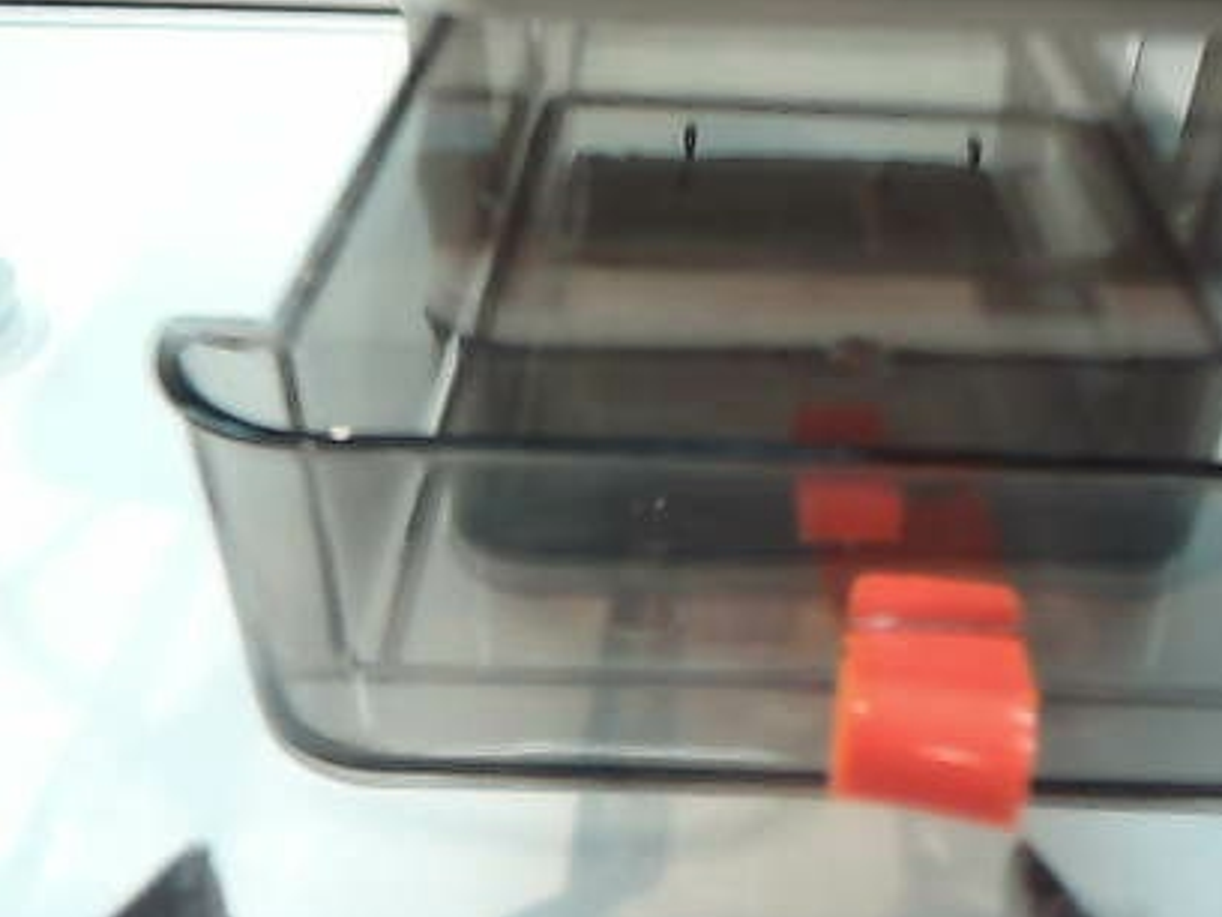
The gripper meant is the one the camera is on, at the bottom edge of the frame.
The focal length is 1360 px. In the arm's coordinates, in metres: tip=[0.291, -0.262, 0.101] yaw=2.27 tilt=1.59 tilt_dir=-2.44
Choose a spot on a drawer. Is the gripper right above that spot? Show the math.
Drawer: pixel (932, 720)
Spot straight below the gripper: below the picture
Gap right in the picture ≈ 0.024 m
Gap up in the picture ≈ 0.016 m
Picture right, in the arm's axes = (cos(yaw), sin(yaw)) = (cos(2.27), sin(2.27)) = (-0.644, 0.765)
Picture up, in the arm's axes = (-sin(yaw), cos(yaw)) = (-0.765, -0.644)
Move = gap right × picture right + gap up × picture up = 0.024 × (-0.644, 0.765) + 0.016 × (-0.765, -0.644) = (-0.028, 0.008) m
Goal = tip + move = (0.291, -0.262) + (-0.028, 0.008) = (0.263, -0.254) m
Length of the move = √((-0.028)² + 0.008²) = 0.029 m
Lined up (within 0.02 m)? 0.029 ≥ 0.02, so no
